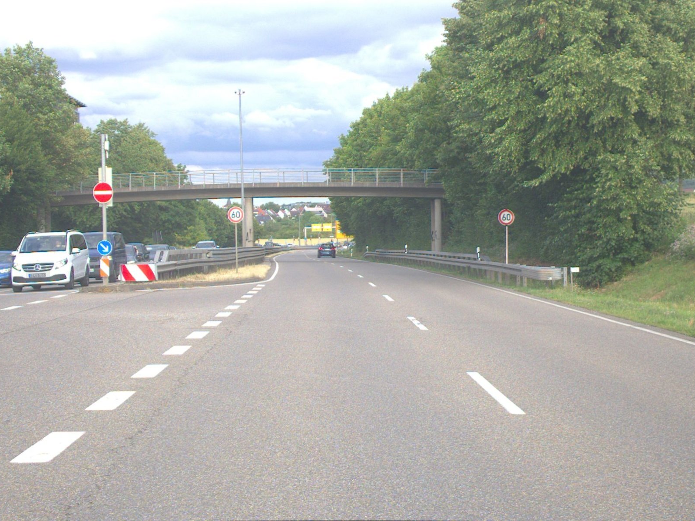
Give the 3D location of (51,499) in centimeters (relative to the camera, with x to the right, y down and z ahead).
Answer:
(-172, 138, 863)

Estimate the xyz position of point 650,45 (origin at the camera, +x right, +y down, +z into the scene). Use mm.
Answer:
(9793, -6897, 48155)

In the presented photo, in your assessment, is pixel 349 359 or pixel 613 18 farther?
pixel 613 18

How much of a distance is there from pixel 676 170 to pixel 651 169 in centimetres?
392

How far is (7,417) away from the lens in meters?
12.6

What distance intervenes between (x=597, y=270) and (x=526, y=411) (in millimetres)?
36631

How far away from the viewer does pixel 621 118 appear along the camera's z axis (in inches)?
1800

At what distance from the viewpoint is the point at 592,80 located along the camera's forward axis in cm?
4605

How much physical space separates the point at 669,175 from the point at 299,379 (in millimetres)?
33945

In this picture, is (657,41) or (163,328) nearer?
(163,328)

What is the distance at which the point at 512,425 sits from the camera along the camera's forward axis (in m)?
12.2

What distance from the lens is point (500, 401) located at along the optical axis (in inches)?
553

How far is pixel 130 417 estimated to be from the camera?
1260 centimetres

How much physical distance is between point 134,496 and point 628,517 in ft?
9.33

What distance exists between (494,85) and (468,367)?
31087 mm

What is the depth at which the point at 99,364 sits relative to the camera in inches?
702

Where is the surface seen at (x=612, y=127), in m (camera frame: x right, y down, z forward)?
(8.18, -4.07, 45.98)

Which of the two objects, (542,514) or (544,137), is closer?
(542,514)

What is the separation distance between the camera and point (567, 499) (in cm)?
872

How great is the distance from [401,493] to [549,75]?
38.5m

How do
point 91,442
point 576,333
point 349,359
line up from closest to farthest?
point 91,442 < point 349,359 < point 576,333

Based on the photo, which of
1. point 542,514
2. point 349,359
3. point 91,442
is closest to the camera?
point 542,514

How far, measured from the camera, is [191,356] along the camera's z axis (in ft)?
62.7
